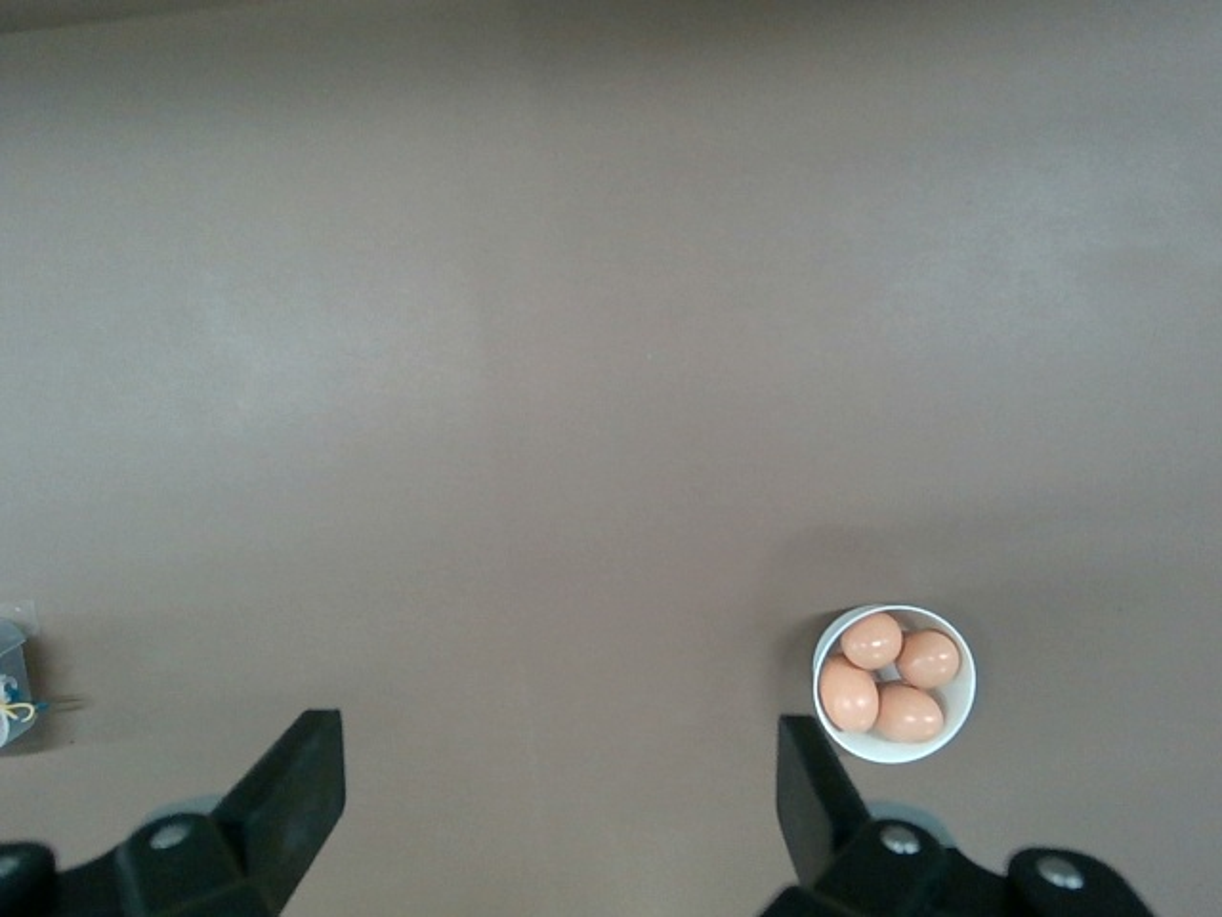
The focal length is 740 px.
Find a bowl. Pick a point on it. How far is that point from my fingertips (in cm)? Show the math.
Where the fingertips would meet: at (567, 730), depth ~ 16.4 cm
Bowl: at (957, 696), depth ~ 54.1 cm
Forward = object depth - fingertip depth = 54.1 - 16.4 = 37.7 cm
Right of the fingertips ~ 26.2 cm
Down from the fingertips ~ 11.3 cm
Total distance = sqrt(forward**2 + right**2 + down**2) = sqrt(37.7**2 + 26.2**2 + 11.3**2) = 47.3 cm
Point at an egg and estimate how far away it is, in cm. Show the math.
Location: (846, 688)
Opposite edges: (848, 661), (848, 730)
Apparent size = 730 - 661 = 69 px
Physical size ~ 4.8 cm
Depth = focal length * physical size / apparent size = 740 * 4.8 / 69 = 51.5 cm
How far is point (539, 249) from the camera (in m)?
0.550
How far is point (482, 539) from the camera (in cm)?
56.8
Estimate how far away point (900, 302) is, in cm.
55.1
